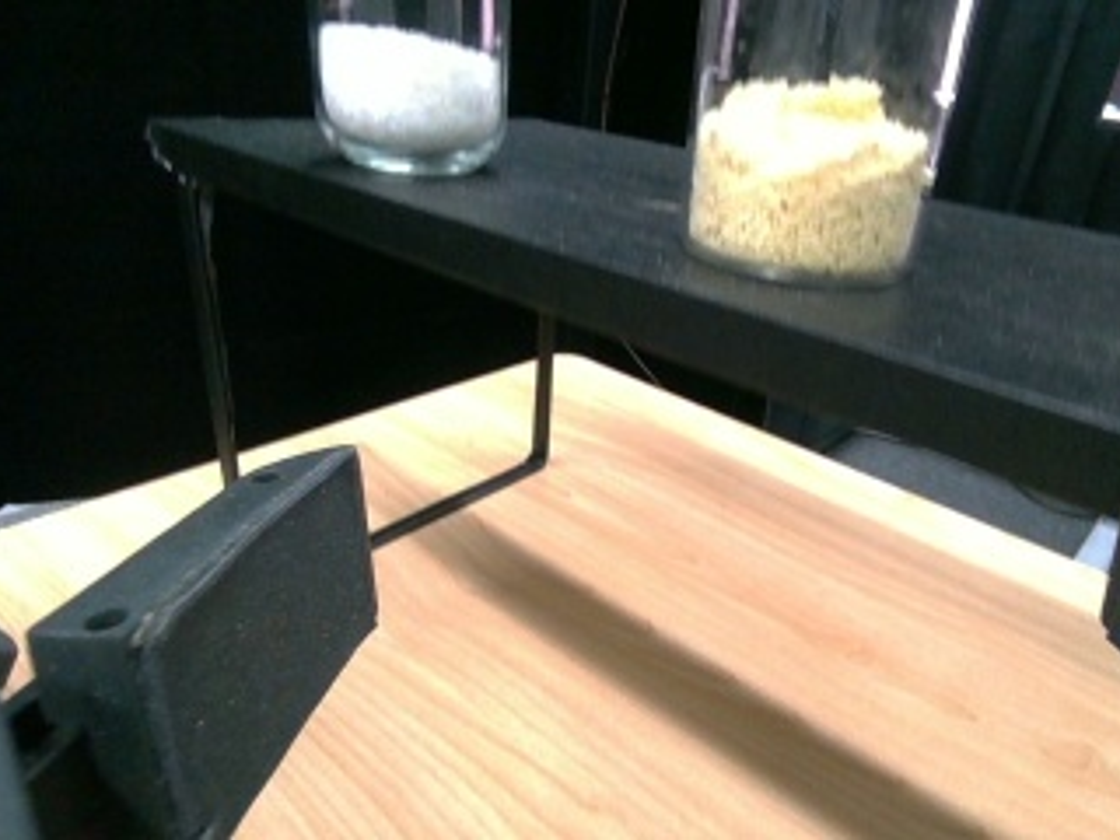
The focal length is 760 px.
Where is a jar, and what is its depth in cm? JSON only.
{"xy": [407, 54], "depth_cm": 22.0}
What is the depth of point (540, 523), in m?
0.453
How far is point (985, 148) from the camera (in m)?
1.881
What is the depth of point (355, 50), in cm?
22.0
